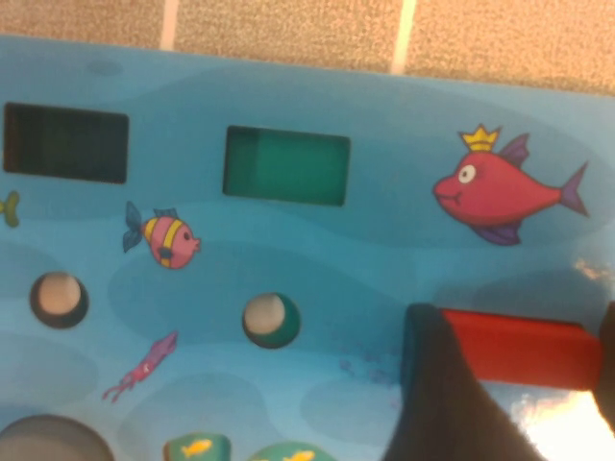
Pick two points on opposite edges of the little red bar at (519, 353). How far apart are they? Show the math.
True size ≈ 1.3 cm
Opposite edges: (516, 383), (523, 319)
Size in pixels = sqrt((523 - 516)^2 + (383 - 319)^2) = 64 px
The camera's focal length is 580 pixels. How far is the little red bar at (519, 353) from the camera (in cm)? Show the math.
Depth = focal length * true size / size in pixels = 580 * 1.3 / 64 = 11.8 cm
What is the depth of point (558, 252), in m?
0.122
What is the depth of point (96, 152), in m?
0.120
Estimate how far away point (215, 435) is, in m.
0.130
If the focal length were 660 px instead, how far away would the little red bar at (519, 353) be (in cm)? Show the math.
Depth = focal length * true size / size in pixels = 660 * 1.3 / 64 = 13.4 cm
